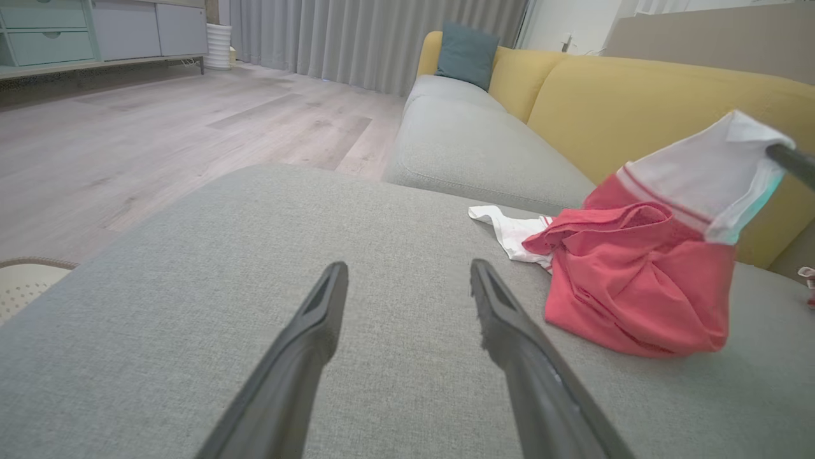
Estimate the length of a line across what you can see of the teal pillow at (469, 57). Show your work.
True span ≈ 43.0 cm
Edges: (441, 48), (492, 64)
Apparent span = √((492 - 441)² + (64 - 48)²) = 53 px
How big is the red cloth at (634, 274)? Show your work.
True span ≈ 12.9 cm
Edges: (595, 341), (671, 213)
Apparent span = √((671 - 595)² + (341 - 213)²) = 149 px
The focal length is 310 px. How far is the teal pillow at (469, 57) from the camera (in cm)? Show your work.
Distance = focal length × true span / apparent span = 310 × 43.0 / 53 = 251.5 cm
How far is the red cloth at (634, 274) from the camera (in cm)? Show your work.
Distance = focal length × true span / apparent span = 310 × 12.9 / 149 = 26.8 cm
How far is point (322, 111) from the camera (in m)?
2.226
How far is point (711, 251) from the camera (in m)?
0.254
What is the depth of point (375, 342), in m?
0.232
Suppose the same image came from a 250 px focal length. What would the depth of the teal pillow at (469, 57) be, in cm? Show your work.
Distance = focal length × true span / apparent span = 250 × 43.0 / 53 = 202.8 cm
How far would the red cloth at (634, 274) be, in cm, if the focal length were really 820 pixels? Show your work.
Distance = focal length × true span / apparent span = 820 × 12.9 / 149 = 71.0 cm
